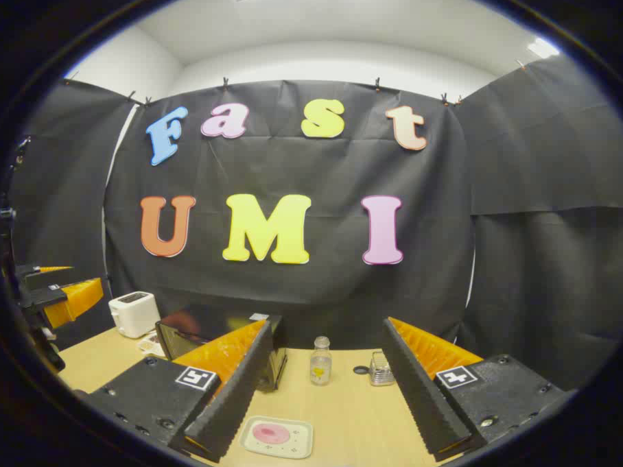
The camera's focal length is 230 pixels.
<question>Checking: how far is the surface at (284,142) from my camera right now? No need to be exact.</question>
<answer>843 millimetres</answer>
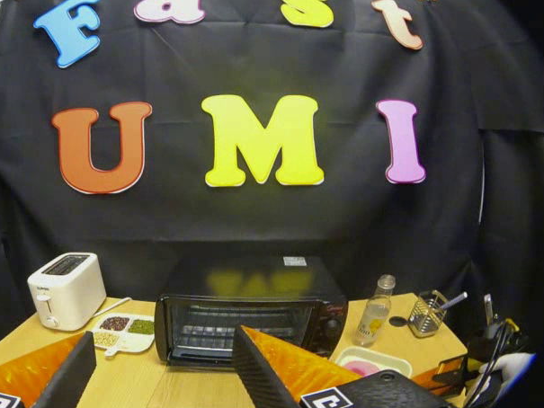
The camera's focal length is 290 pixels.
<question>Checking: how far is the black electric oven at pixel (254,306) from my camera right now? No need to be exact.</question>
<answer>423 millimetres</answer>
